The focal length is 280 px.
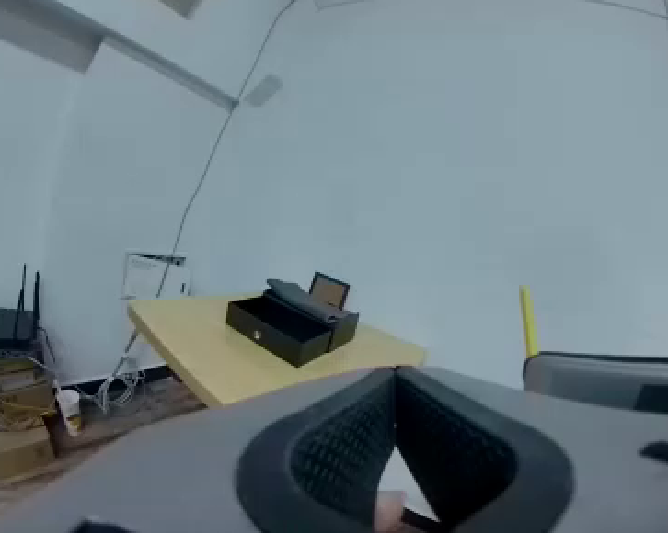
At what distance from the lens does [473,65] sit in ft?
2.404

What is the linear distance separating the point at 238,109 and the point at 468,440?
5.001 feet

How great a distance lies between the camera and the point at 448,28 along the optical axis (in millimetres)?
771

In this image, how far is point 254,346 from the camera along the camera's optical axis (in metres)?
0.630

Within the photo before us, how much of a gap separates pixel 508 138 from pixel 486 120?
0.099m

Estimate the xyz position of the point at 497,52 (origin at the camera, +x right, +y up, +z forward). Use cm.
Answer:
(55.1, 74.7, 68.3)

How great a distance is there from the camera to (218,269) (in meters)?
1.360

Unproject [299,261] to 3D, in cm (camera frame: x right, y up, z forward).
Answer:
(-13.7, 1.7, 110.4)

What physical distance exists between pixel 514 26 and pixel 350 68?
68.3cm

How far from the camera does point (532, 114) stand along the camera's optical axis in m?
0.645

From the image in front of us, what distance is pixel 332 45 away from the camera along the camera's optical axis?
1.051 m

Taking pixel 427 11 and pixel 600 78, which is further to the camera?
pixel 427 11

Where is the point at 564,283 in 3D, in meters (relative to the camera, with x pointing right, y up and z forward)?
(0.641, -0.071, 0.627)

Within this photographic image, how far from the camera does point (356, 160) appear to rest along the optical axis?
0.976 meters

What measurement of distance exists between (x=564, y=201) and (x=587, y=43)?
61.2 centimetres

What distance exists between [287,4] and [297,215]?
1185mm

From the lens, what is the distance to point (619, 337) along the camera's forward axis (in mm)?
537

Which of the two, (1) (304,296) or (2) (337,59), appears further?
(2) (337,59)

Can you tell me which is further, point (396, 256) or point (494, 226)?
point (396, 256)

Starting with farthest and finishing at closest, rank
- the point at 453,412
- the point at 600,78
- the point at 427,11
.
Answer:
1. the point at 427,11
2. the point at 600,78
3. the point at 453,412

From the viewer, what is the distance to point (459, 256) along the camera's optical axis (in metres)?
0.790

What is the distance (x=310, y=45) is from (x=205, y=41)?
1.621 feet

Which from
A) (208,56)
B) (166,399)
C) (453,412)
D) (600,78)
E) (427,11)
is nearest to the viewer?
(453,412)
